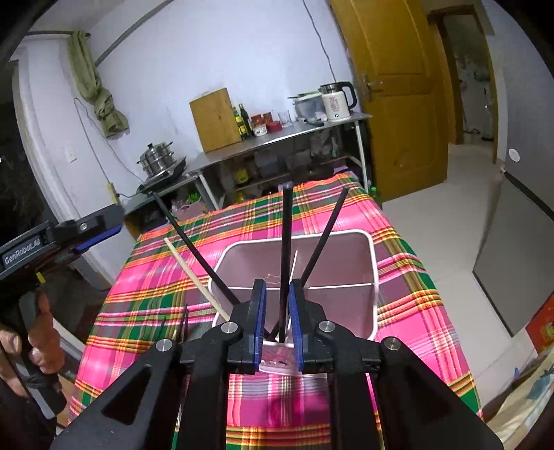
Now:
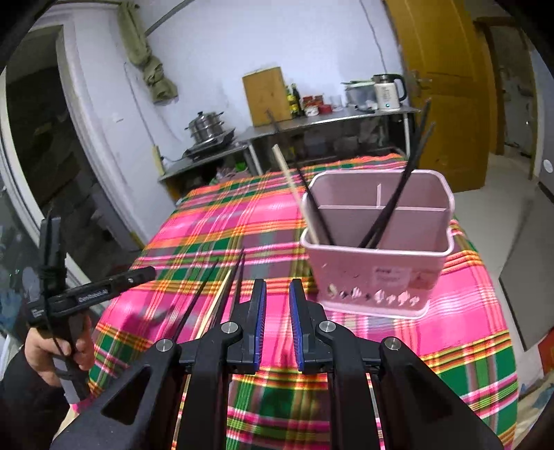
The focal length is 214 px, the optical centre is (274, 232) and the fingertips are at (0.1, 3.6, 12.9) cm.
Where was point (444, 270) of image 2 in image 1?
[388, 320]
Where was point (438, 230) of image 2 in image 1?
[364, 312]
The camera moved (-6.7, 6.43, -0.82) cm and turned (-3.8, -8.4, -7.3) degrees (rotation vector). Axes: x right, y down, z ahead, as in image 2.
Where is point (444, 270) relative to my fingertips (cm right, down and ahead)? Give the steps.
Match in image 1: (388, 320)
Lens distortion: too large to triangulate
Estimated depth: about 21.9 cm
Right of the camera: about 23.1 cm
Down from the camera: about 5.2 cm
Offset = (right, down, depth) - fingertips = (23.1, 5.2, 21.9) - (0.1, 3.6, 12.9) = (23.0, 1.6, 9.0) cm
Would the fingertips close on that exact spot? no
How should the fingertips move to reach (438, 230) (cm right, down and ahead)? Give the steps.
Match in image 1: (364, 312)
Lens distortion: too large to triangulate
Estimated depth: about 16.7 cm
Right of the camera: about 16.2 cm
Down from the camera: about -0.2 cm
Offset = (right, down, depth) - fingertips = (16.2, -0.2, 16.7) - (0.1, 3.6, 12.9) = (16.1, -3.8, 3.8) cm
Would the fingertips close on that exact spot? no
